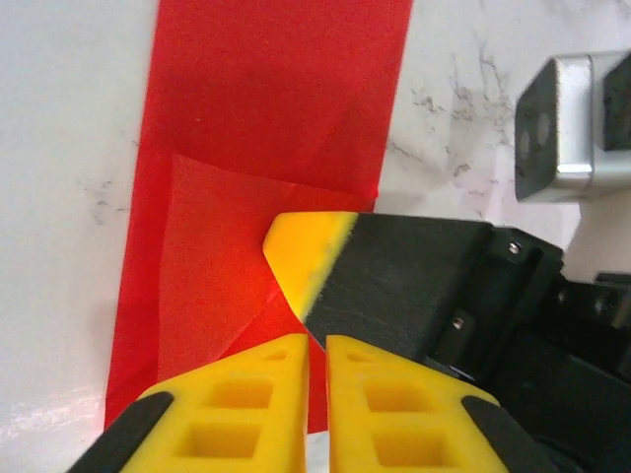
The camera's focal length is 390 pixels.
Prompt: How far to go forward till I'm level with the red sheet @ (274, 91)?
A) 0.11 m
B) 0.07 m
Response: B) 0.07 m

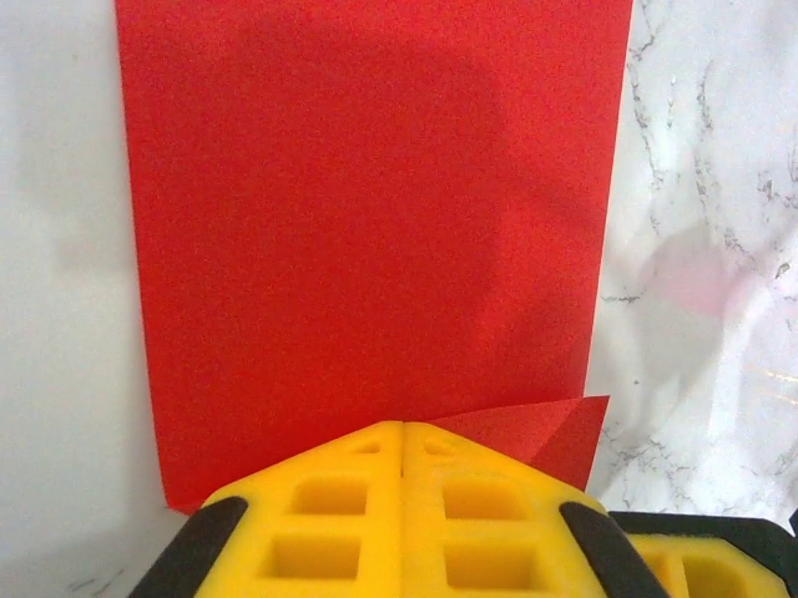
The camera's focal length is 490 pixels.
Prompt: How far to go forward till I'm level with the red paper @ (369, 180)? A rough figure will do.
Response: 0.01 m

